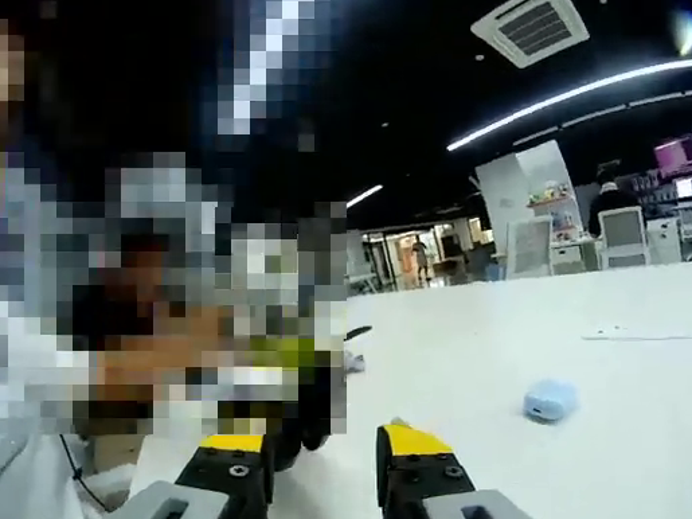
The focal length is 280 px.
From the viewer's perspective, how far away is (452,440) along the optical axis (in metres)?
0.200

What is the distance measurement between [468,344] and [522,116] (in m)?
3.995

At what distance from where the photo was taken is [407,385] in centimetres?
34.6

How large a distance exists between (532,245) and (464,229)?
4030mm

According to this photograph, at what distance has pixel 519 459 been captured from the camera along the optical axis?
0.472 ft

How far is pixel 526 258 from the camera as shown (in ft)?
4.591

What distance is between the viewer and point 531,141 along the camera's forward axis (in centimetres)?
380.2

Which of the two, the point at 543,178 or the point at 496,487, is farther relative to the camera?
the point at 543,178

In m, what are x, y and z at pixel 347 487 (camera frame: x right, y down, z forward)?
(0.004, 0.177, 0.169)

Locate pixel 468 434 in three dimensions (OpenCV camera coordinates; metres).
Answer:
(0.112, 0.152, 0.200)

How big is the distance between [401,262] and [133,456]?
5.243 m

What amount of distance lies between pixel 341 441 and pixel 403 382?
0.474 ft

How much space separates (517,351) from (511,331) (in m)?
0.101

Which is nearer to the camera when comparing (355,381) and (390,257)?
(355,381)

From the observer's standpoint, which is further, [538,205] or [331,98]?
[538,205]

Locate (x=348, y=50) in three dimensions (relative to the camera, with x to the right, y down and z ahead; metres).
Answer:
(0.052, -1.779, 1.921)

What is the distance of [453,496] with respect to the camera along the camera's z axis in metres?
0.050

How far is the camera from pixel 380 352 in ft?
1.707

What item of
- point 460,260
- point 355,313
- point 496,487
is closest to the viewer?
point 496,487

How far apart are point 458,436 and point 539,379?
0.129 metres

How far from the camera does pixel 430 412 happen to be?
26.1cm

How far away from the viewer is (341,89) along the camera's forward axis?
2.477m

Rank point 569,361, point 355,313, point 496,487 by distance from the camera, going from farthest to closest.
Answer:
point 355,313 > point 569,361 > point 496,487
